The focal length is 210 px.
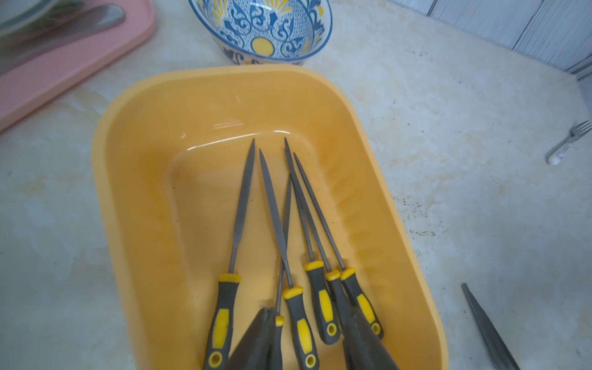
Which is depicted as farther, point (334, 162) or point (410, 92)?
point (410, 92)

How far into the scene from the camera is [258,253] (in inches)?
6.80

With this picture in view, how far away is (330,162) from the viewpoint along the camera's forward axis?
0.631ft

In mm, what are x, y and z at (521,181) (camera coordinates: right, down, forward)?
(343, -17, 321)

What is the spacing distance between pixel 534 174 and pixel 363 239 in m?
0.371

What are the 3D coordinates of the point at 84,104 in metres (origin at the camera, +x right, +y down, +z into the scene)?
(-0.170, -0.065, 0.162)

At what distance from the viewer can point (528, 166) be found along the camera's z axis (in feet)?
1.106

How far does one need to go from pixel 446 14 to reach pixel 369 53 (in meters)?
0.236

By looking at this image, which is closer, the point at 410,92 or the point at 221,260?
the point at 221,260

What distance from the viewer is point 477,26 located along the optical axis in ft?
1.320

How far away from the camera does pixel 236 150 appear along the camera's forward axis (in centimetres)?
18.8

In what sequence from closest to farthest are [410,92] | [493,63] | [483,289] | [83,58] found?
[83,58]
[483,289]
[410,92]
[493,63]

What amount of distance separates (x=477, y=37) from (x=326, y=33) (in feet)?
1.282

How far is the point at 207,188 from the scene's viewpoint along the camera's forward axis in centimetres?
17.3

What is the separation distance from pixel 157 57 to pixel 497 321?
445 mm

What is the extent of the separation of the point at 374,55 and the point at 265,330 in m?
0.327

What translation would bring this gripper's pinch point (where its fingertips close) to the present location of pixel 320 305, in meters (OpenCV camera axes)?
(0.015, 0.034, 0.070)

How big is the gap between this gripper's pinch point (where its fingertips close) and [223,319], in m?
0.080

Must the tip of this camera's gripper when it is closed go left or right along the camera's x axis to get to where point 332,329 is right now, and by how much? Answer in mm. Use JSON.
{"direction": "right", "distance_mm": 25}

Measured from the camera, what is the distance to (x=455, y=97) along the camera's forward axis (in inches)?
12.62

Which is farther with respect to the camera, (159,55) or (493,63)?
(493,63)

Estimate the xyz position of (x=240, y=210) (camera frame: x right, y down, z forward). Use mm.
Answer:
(-51, 14, 174)

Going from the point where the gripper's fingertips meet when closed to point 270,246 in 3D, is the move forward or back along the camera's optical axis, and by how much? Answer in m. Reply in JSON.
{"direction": "forward", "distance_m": 0.082}

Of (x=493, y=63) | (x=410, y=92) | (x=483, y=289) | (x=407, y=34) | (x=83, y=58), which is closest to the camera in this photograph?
(x=83, y=58)

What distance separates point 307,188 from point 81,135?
0.596 feet

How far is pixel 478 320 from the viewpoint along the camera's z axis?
9.04 inches

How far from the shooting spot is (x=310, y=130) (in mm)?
205
